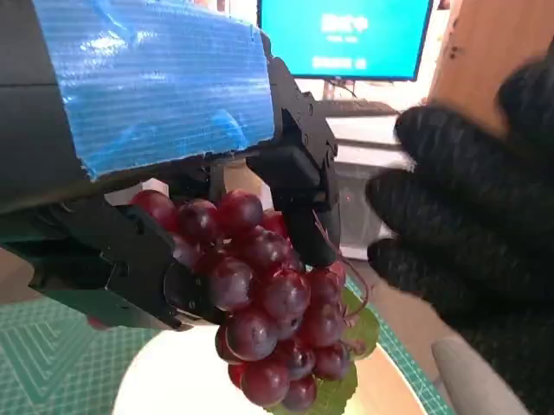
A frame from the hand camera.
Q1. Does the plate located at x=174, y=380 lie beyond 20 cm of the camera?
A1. Yep

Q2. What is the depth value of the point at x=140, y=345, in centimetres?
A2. 36.6 cm

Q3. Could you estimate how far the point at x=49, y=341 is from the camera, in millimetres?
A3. 362 mm

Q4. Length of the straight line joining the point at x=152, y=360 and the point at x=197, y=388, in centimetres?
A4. 6.0 cm

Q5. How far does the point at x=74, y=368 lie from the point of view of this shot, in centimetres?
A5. 33.5 cm

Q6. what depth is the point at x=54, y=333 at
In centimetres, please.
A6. 37.2 cm

